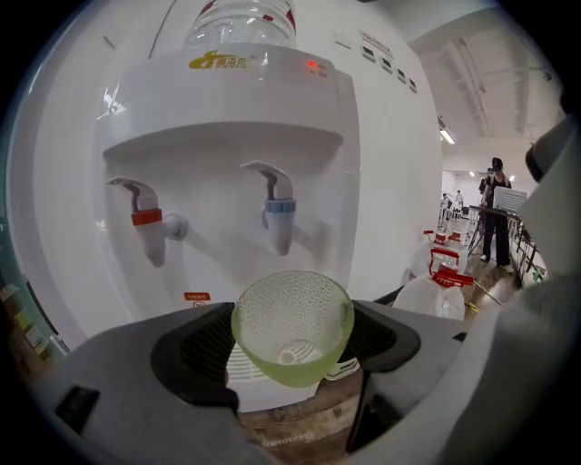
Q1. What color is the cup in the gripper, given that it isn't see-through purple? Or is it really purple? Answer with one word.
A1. Green

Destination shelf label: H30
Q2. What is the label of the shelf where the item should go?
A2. Shelf H30

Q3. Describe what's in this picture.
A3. A gripper holds a translucent cup in front of a white water dispenser, with a person standing in the background of a bright room.

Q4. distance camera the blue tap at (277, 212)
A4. roughly 4.1 inches

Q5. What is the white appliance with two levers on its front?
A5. A water dispenser

